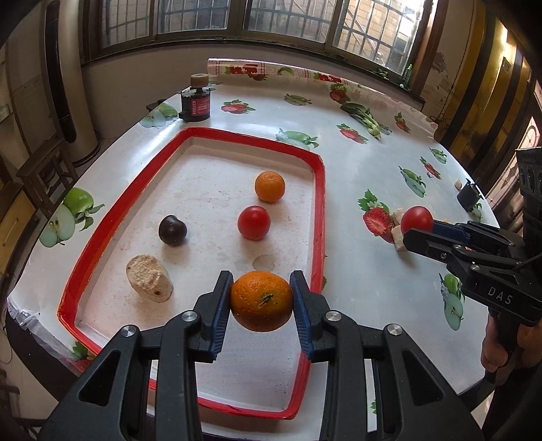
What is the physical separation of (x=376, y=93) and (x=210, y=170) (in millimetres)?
639

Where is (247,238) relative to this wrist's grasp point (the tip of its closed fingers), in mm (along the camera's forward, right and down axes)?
(68, -12, -20)

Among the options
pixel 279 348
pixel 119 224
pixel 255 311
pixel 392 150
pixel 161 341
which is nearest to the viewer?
pixel 161 341

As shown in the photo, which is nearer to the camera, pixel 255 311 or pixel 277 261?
pixel 255 311

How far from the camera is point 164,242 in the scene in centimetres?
18.0

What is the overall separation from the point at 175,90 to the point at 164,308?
159.5cm

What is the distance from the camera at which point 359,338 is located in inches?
2.42

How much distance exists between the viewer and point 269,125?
14.71 inches

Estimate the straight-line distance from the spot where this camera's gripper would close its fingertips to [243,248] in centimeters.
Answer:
7.1

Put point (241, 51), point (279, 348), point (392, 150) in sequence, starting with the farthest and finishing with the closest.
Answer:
point (241, 51), point (392, 150), point (279, 348)

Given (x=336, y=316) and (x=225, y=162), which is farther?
(x=225, y=162)

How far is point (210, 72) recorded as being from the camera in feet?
1.495

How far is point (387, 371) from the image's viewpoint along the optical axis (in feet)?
0.158

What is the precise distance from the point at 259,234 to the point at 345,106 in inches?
21.78

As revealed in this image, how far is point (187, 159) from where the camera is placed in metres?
0.274

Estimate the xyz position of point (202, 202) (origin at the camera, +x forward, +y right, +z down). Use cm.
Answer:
(22.8, -6.5, -2.3)

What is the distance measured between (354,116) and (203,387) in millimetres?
645

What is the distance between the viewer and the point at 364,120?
0.463 metres

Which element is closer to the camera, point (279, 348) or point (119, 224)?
point (279, 348)

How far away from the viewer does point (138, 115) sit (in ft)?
4.539

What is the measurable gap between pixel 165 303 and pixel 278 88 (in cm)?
62.3

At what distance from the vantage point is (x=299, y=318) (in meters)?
0.087

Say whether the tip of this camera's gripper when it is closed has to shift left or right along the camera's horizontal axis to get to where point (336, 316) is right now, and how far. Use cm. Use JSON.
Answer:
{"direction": "right", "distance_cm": 3.2}

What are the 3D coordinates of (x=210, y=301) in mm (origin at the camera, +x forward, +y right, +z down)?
(89, -23, 36)

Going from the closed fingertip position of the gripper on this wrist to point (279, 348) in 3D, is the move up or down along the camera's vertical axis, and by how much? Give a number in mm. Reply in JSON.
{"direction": "down", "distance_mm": 66}

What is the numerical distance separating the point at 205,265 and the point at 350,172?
10.43 inches

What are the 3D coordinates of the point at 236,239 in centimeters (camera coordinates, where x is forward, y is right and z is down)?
(20.4, -2.3, 1.7)
